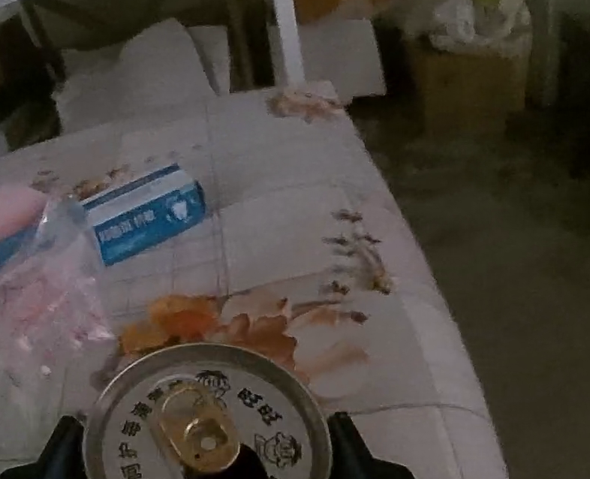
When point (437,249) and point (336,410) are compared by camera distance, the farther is point (437,249).
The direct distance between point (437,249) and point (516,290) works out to 0.198 m.
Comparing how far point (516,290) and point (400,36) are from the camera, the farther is point (400,36).
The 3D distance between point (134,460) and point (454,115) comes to 1.401 m.
